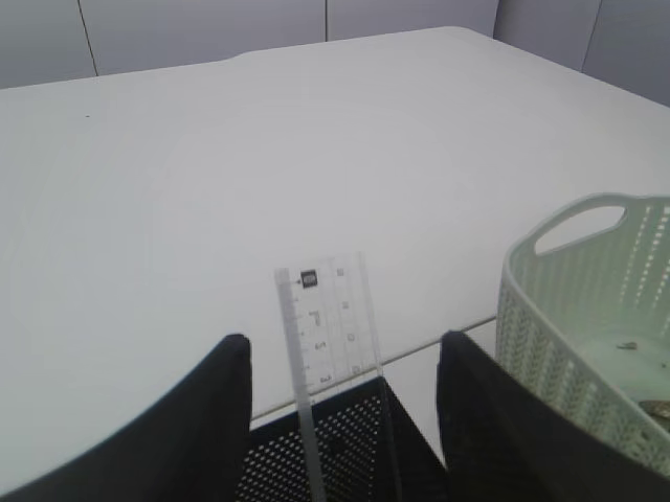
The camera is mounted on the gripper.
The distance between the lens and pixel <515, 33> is 43.1 in.
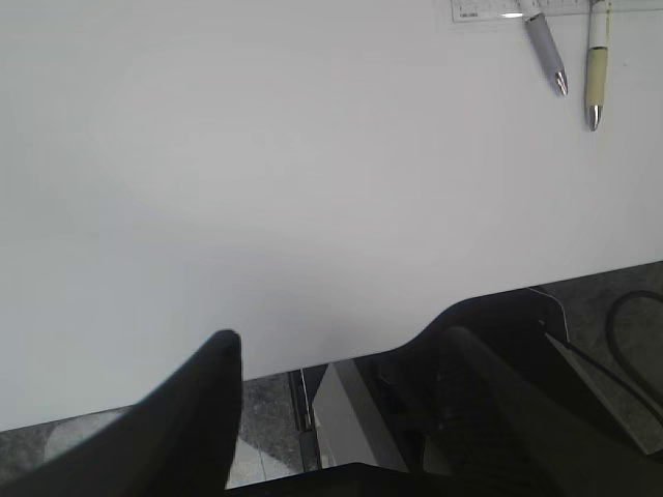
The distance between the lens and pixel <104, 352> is 12.5 in.
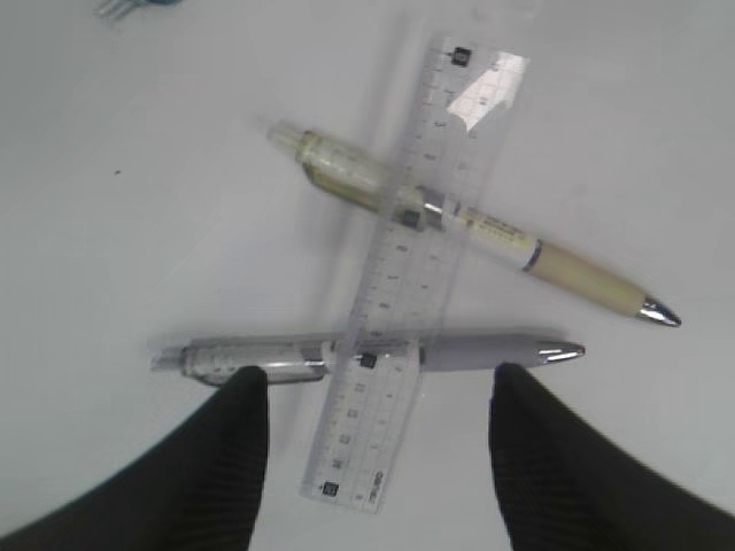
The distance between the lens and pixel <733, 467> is 7.9 in.
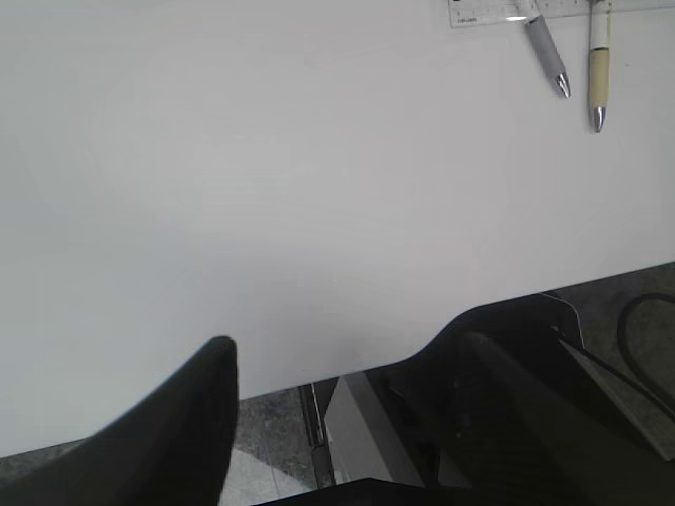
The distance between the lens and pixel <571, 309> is 36.5 in.
